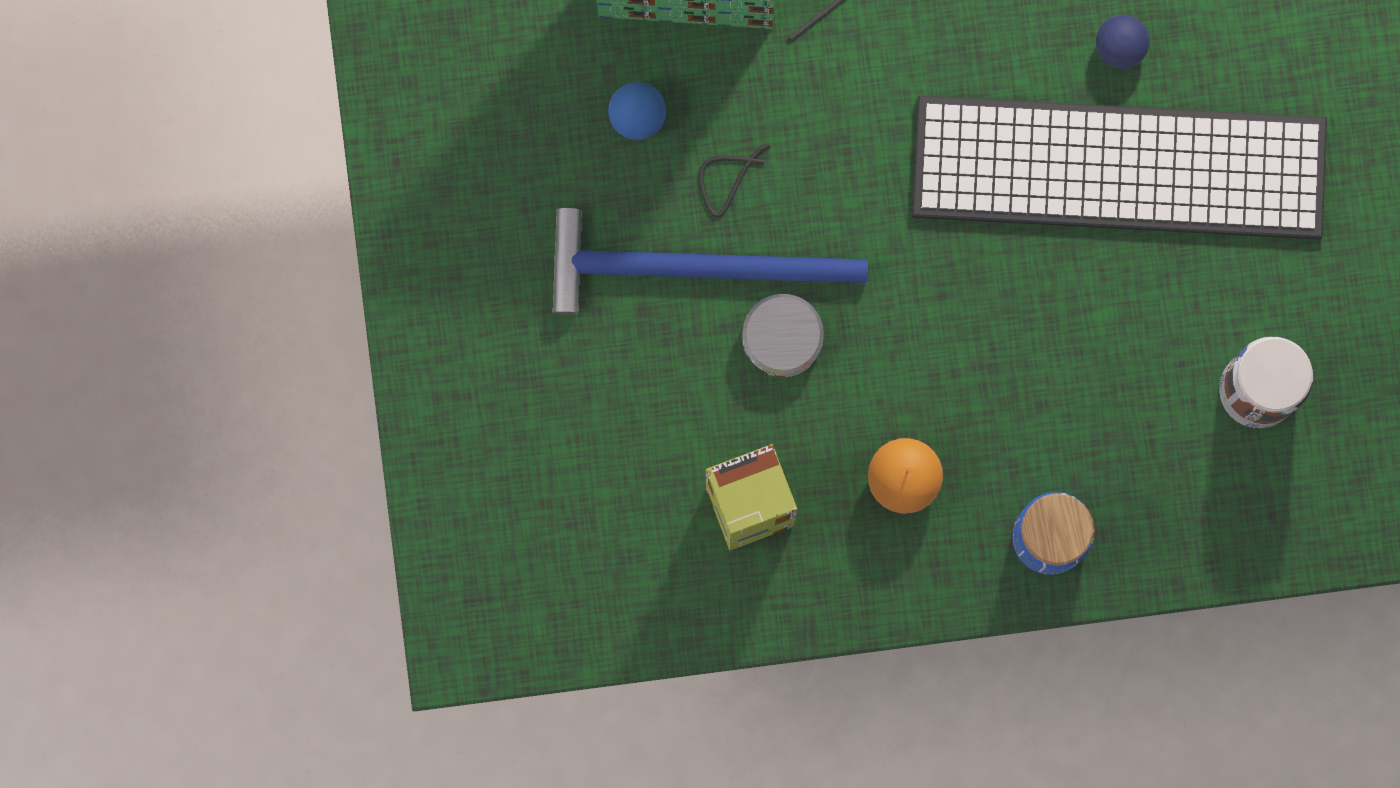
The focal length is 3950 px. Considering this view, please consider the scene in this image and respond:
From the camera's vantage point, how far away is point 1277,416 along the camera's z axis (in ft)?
13.294

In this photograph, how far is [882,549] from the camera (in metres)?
4.147

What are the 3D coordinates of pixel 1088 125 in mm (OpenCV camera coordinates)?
(411, -284, 4184)

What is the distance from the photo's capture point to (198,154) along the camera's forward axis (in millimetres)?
4848

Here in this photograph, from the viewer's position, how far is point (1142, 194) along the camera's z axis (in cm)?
417.5

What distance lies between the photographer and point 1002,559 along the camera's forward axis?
414.5 centimetres

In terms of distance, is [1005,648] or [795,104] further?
[1005,648]

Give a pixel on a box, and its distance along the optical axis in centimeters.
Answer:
[750,497], 395.1 centimeters

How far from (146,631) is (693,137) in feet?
3.417

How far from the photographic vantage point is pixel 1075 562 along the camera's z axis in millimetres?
4063

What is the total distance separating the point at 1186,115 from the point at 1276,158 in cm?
10.5

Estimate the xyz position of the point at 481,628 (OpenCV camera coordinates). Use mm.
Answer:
(-229, 246, 4138)

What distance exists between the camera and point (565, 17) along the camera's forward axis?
4.217 metres

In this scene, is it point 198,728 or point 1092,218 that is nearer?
point 1092,218

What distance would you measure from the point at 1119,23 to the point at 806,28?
332mm

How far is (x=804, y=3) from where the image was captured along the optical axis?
13.839ft

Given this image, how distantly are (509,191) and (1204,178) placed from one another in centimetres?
73.6

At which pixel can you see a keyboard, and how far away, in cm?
[1119,167], 418.1 cm

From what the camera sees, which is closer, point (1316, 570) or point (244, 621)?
point (1316, 570)
